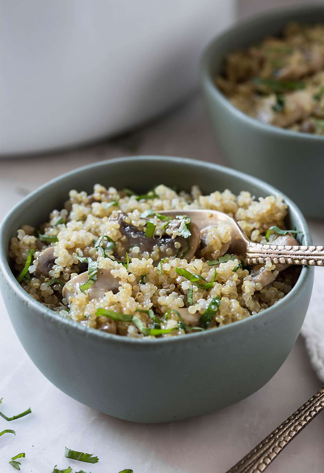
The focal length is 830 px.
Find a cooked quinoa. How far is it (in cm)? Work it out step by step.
Position in the image: (151, 262)
Opposite edges: (9, 255), (297, 271)
Span in the image = sqrt((297 - 9)^2 + (271 - 255)^2) = 288 px
Physical span: about 11.6 cm
Depth = focal length * physical span / span in the image = 830 * 11.6 / 288 = 33.4 cm
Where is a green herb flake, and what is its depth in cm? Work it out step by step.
Position in the image: (279, 232)
Opposite edges: (266, 232), (301, 232)
Span in the image = 301 - 266 = 35 px
Physical span: about 1.5 cm
Depth = focal length * physical span / span in the image = 830 * 1.5 / 35 = 35.6 cm
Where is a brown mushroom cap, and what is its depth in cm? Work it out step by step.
Position in the image: (95, 287)
Opposite edges: (63, 289), (118, 281)
Span in the image = sqrt((118 - 63)^2 + (289 - 281)^2) = 56 px
Physical span: about 2.2 cm
Depth = focal length * physical span / span in the image = 830 * 2.2 / 56 = 32.6 cm
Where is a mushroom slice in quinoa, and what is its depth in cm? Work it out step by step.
Position in the image: (161, 240)
Opposite edges: (122, 234), (198, 243)
Span in the image = sqrt((198 - 122)^2 + (243 - 234)^2) = 77 px
Physical span: about 3.2 cm
Depth = focal length * physical span / span in the image = 830 * 3.2 / 77 = 34.5 cm
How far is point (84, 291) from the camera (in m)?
0.32
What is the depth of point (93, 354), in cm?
29.4
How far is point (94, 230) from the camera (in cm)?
35.2
